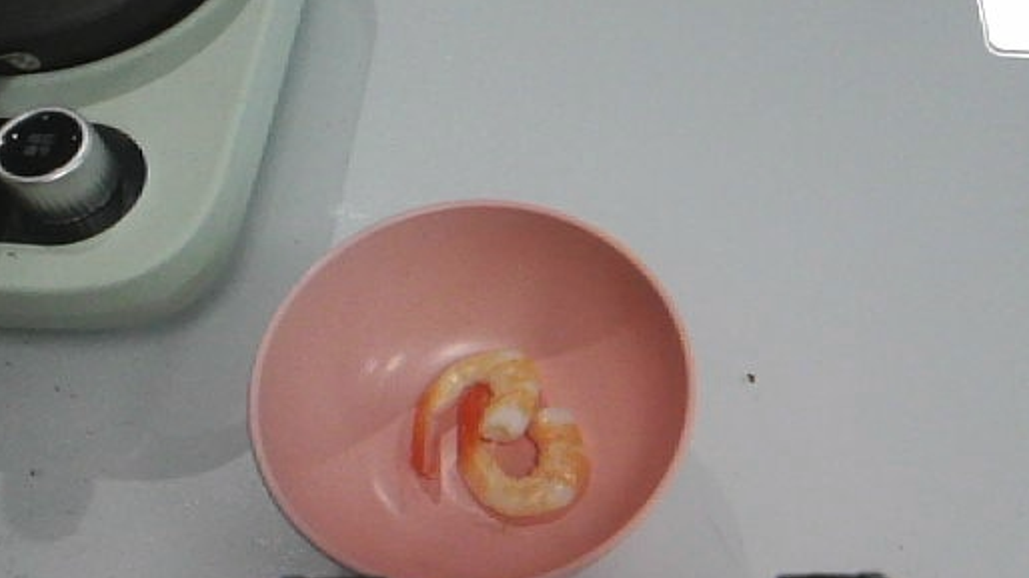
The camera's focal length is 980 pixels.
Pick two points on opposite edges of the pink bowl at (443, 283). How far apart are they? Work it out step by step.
Physical span ≈ 13.3 cm
Opposite edges: (251, 399), (693, 399)
Span in pixels = 693 − 251 = 442 px
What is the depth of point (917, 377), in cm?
36.5
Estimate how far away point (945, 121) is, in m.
0.423
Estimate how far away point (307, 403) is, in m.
0.317
